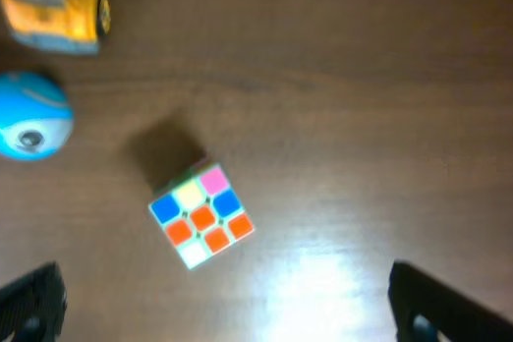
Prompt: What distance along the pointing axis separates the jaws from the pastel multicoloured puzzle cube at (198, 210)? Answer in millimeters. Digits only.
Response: 111

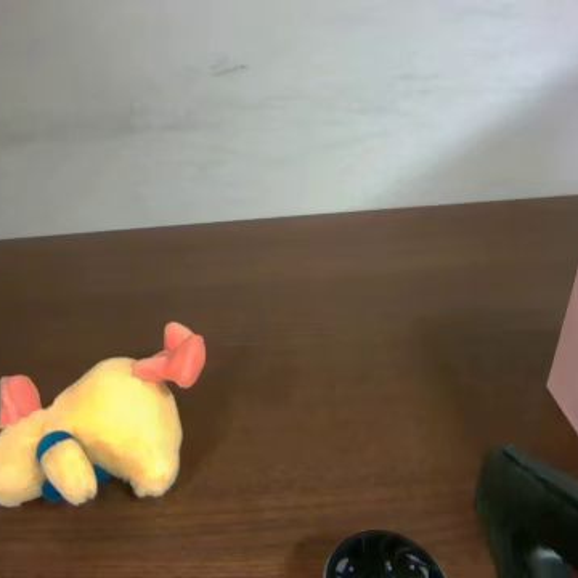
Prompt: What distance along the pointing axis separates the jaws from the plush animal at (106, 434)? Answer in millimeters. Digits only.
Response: 149

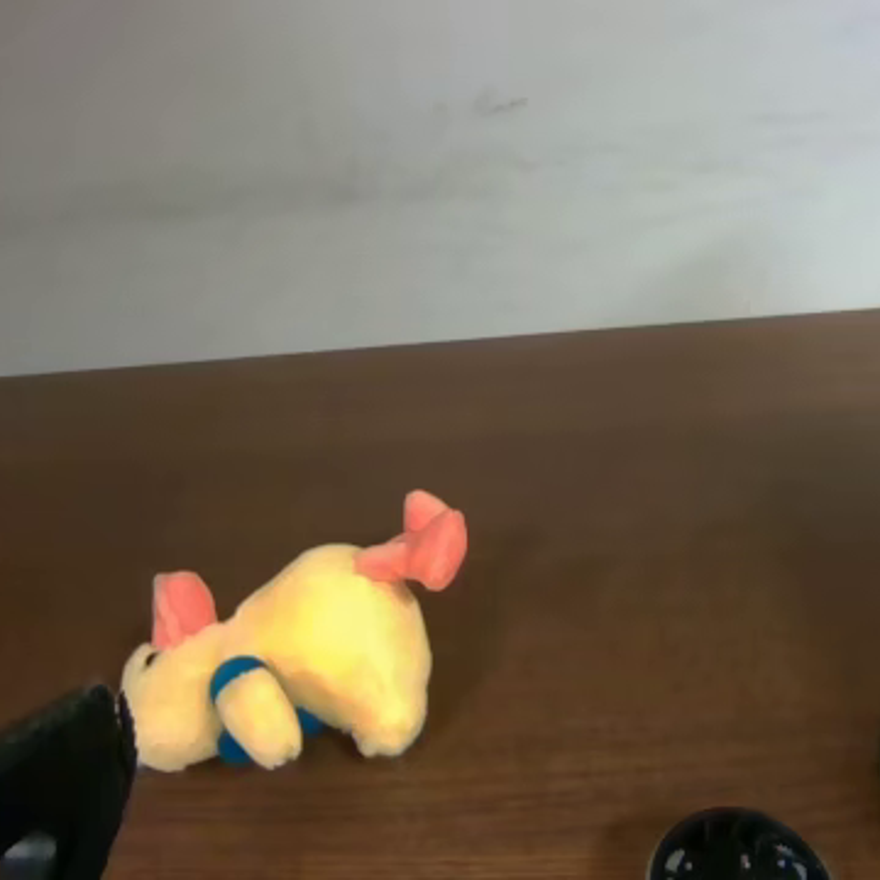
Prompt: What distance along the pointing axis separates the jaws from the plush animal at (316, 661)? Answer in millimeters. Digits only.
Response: 149

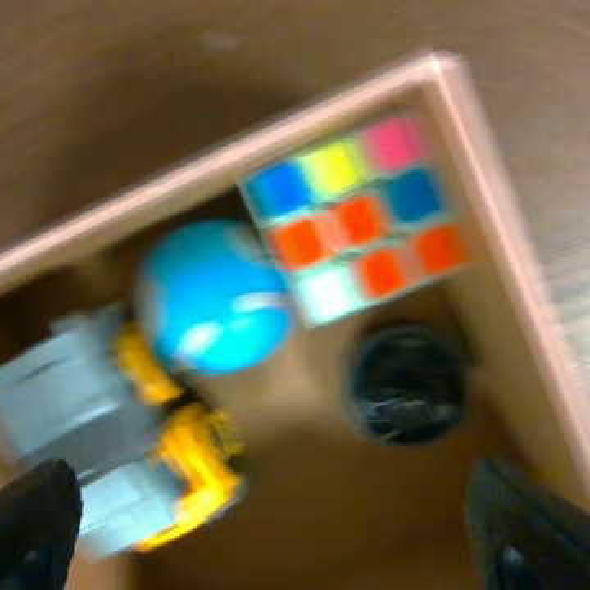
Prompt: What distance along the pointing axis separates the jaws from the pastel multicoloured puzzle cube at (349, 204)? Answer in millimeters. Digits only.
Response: 103

